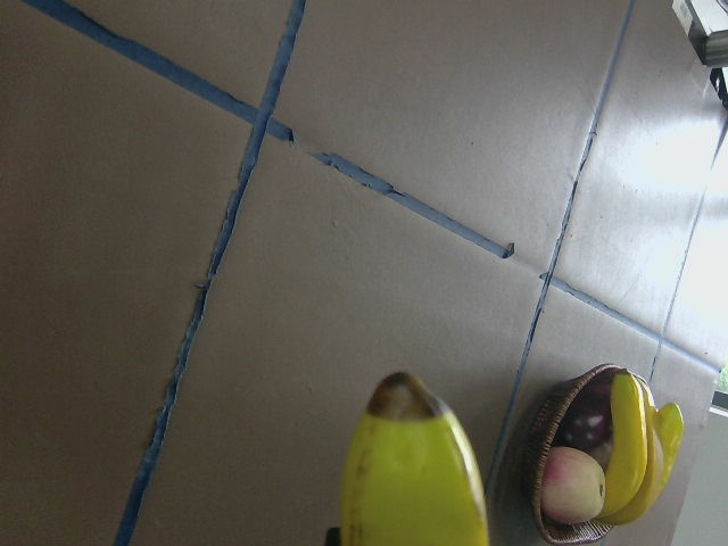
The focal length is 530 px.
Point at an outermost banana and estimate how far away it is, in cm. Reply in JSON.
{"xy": [413, 486], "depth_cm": 12.6}
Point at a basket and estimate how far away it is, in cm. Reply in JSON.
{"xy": [564, 395], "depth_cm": 60.9}
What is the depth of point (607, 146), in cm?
64.0
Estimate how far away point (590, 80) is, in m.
0.589
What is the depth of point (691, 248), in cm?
88.9
